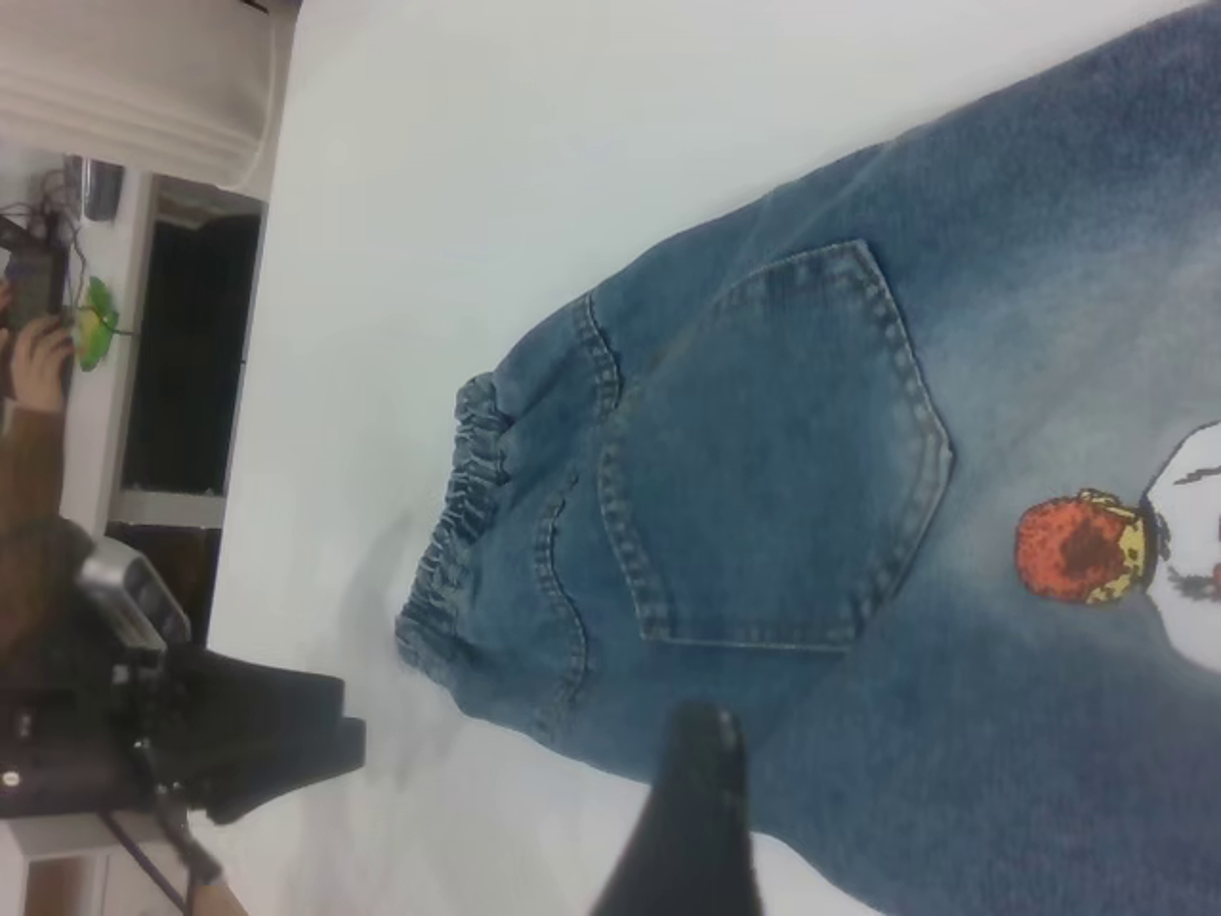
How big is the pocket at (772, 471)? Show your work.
Actual span ≈ 12.2 cm
Endpoints: (715, 304), (834, 648)
Span in pixels = sqrt((834 - 715)^2 + (648 - 304)^2) = 364 px
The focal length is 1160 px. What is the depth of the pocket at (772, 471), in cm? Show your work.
Depth = focal length * actual span / span in pixels = 1160 * 12.2 / 364 = 38.9 cm
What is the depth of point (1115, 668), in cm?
28.5
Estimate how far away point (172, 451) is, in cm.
174.9
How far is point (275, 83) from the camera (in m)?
0.891
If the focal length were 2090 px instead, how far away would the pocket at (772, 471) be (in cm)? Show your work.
Depth = focal length * actual span / span in pixels = 2090 * 12.2 / 364 = 70.0 cm
